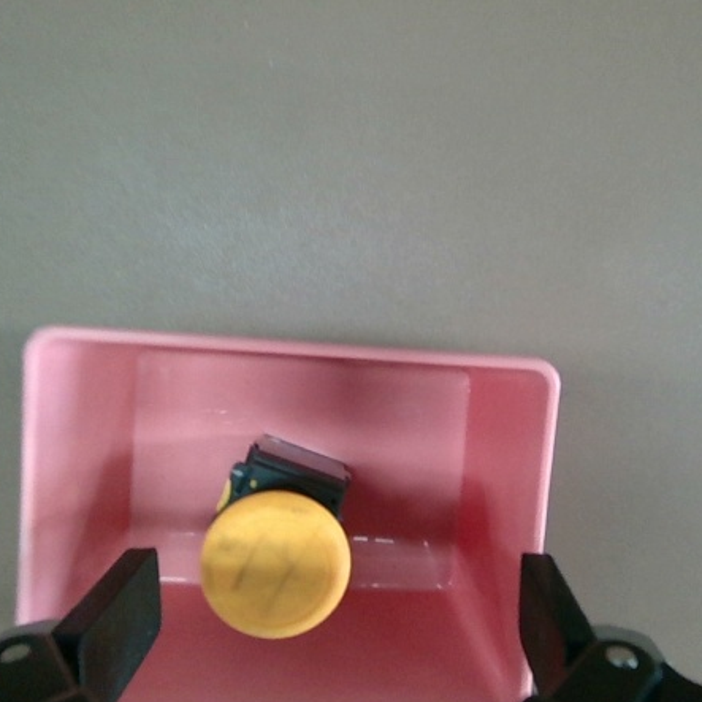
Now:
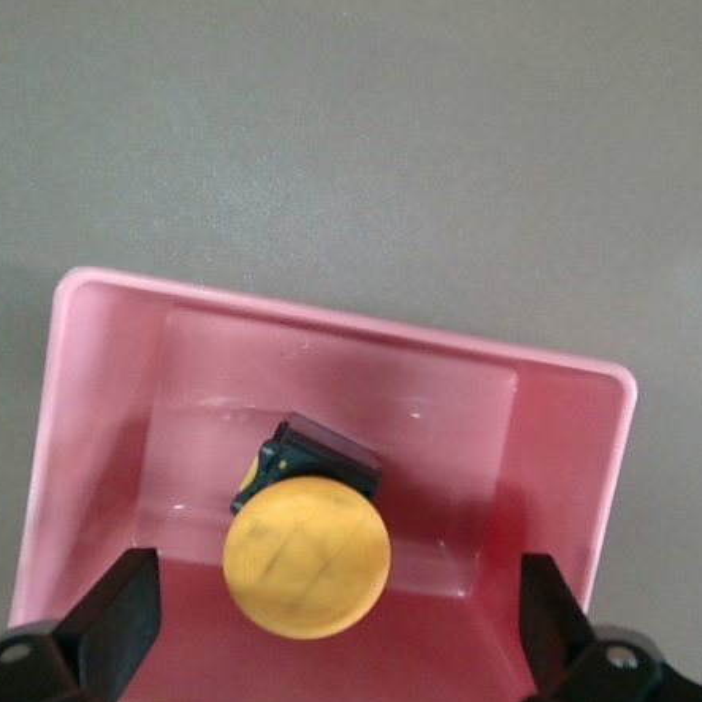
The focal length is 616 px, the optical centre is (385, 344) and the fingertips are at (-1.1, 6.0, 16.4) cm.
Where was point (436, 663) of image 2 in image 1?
[418, 653]
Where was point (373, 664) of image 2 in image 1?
[357, 658]
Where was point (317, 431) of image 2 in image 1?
[287, 450]
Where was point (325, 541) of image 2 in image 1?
[287, 547]
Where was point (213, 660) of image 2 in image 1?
[205, 667]
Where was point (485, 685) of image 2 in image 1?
[466, 671]
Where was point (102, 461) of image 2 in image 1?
[88, 498]
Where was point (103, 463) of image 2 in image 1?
[90, 499]
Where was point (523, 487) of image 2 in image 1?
[483, 480]
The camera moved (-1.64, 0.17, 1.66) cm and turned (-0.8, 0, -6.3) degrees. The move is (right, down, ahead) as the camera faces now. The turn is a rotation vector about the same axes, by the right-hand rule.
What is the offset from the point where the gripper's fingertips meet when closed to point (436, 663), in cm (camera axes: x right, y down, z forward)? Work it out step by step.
Match in image 1: (418, 653)
Lens distortion: small
Without the rotation = (418, 653) rotated by (0.8, 0, 6.3) degrees = (384, 644)
Shift in x = 384 - 436 = -52 px
Pixels from centre = 384 - 385 = -1 px
Depth = (focal length * move right - pixels from centre * move ahead) / shift = (616 * (-1.64) - (-1) * 1.66) / (-52) = (-1010.24 - (-1.66)) / (-52) = -1008.58 / (-52) = 19.4 cm
Right of the camera = (x - centre x) * depth / focal length = (436 - 385) * 19.4 / 616 = 1.6 cm
Down from the camera = (y - centre y) * depth / focal length = (663 - 344) * 19.4 / 616 = 10.0 cm
Offset = (right, down, depth) - fingertips = (1.6, 10.0, 19.4) - (-1.1, 6.0, 16.4) = (2.7, 4.0, 3.0) cm
Would closing now pinch that exact spot? no
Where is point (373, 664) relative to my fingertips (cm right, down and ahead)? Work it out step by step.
Match in image 1: (357, 658)
Lens distortion: small
Without the rotation = (357, 658) rotated by (0.8, 0, 6.3) degrees = (324, 642)
Shift in x = 324 - 373 = -49 px
Pixels from centre = 324 - 385 = -61 px
Depth = (focal length * move right - pixels from centre * move ahead) / shift = (616 * (-1.64) - (-61) * 1.66) / (-49) = (-1010.24 - (-101.26)) / (-49) = -908.98 / (-49) = 18.6 cm
Right of the camera = (x - centre x) * depth / focal length = (373 - 385) * 18.6 / 616 = -0.4 cm
Down from the camera = (y - centre y) * depth / focal length = (664 - 344) * 18.6 / 616 = 9.7 cm
Offset = (right, down, depth) - fingertips = (-0.4, 9.7, 18.6) - (-1.1, 6.0, 16.4) = (0.7, 3.7, 2.2) cm
Would closing now pinch that exact spot? no
